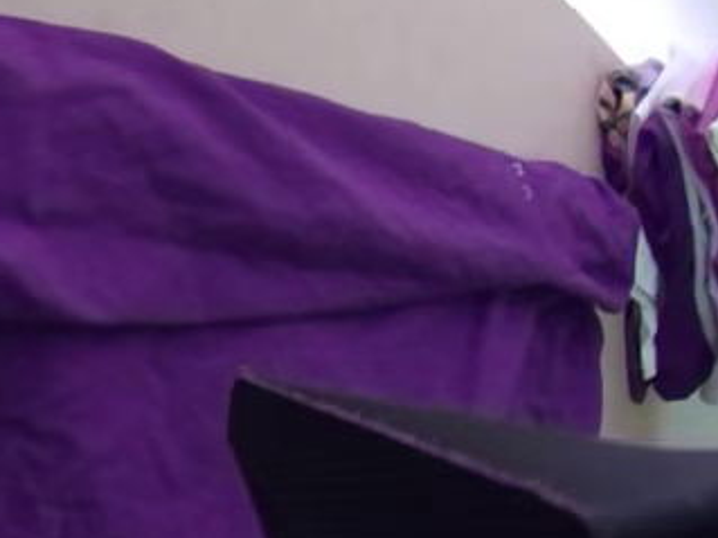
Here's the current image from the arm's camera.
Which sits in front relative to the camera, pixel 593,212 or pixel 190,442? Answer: pixel 190,442
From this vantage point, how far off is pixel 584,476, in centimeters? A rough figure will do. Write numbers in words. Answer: seven centimetres
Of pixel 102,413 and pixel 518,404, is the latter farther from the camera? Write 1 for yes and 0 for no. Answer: 1
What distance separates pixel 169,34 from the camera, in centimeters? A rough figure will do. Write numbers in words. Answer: thirty-four centimetres
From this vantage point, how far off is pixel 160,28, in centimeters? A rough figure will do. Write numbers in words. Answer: thirty-three centimetres
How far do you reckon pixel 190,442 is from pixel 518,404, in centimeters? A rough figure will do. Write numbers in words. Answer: thirty centimetres
